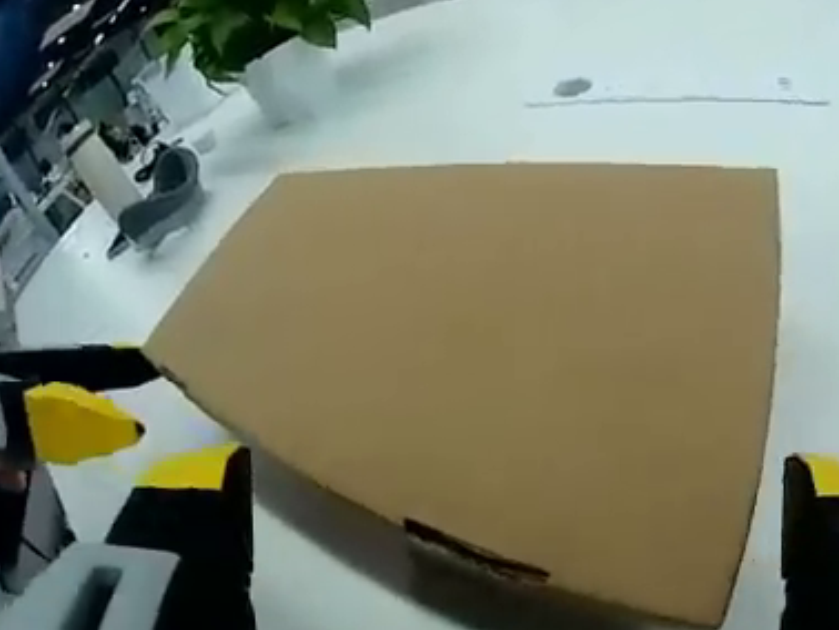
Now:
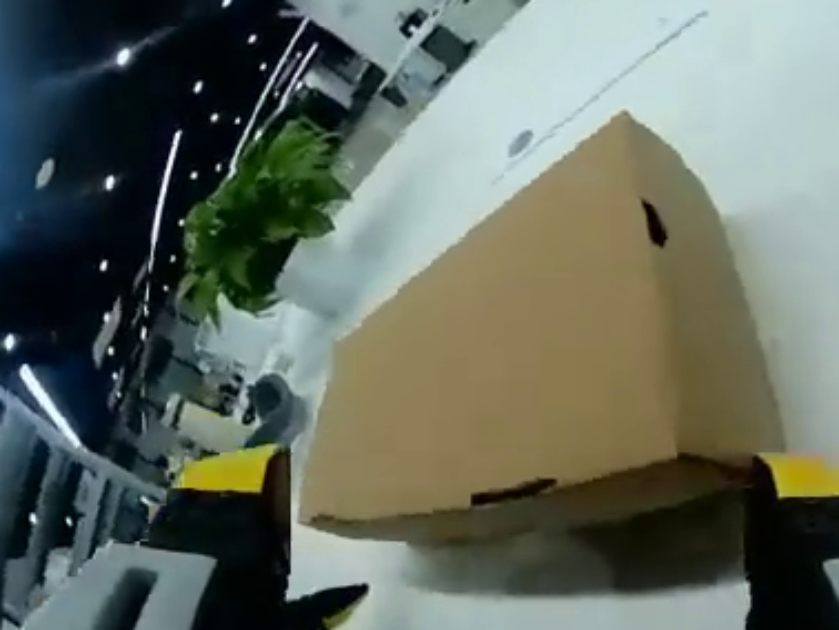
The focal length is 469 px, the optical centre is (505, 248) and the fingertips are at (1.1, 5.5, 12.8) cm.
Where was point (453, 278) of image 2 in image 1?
[460, 198]
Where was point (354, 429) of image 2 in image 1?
[244, 286]
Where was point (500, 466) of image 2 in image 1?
[466, 513]
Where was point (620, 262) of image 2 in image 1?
[721, 347]
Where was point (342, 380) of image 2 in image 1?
[263, 220]
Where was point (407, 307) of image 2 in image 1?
[381, 189]
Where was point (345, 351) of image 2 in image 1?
[284, 189]
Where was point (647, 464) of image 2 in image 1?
[665, 615]
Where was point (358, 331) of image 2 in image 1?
[310, 176]
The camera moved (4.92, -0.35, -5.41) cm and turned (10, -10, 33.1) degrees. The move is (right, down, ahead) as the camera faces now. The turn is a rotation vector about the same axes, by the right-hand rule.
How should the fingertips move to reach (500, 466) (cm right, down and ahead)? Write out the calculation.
In image 1: (466, 513)
Lens distortion: significant, but it mostly cancels in the depth
Without the rotation = (466, 513) rotated by (-10, 10, -33.1) degrees = (745, 589)
Parallax in x = 745 − 500 = 245 px
Pixels from centre = 745 − 505 = 240 px
Depth = (focal length × move right − pixels from centre × move ahead) / parallax = (469 × 4.92 − 240 × (-5.41)) / 245 = (2307.48 − (-1298.4)) / 245 = 3605.88 / 245 = 14.7 cm
Right of the camera ≈ -0.2 cm
Down from the camera ≈ 7.4 cm
Offset = (right, down, depth) − fingertips = (-0.2, 7.4, 14.7) − (1.1, 5.5, 12.8) = (-1.3, 1.9, 1.9) cm
Between the fingers? no
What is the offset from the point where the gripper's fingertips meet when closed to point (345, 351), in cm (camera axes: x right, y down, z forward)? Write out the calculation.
In image 1: (284, 189)
Lens distortion: significant, but it mostly cancels in the depth
Without the rotation = (284, 189) rotated by (-10, 10, -33.1) degrees = (397, 370)
Parallax in x = 397 − 345 = 52 px
Pixels from centre = 397 − 505 = -108 px
Depth = (focal length × move right − pixels from centre × move ahead) / parallax = (469 × 4.92 − (-108) × (-5.41)) / 52 = (2307.48 − 584.28) / 52 = 1723.2 / 52 = 33.1 cm
Right of the camera ≈ -12.0 cm
Down from the camera ≈ 7.8 cm
Offset = (right, down, depth) − fingertips = (-12.0, 7.8, 33.1) − (1.1, 5.5, 12.8) = (-13.1, 2.3, 20.3) cm
Between the fingers? no
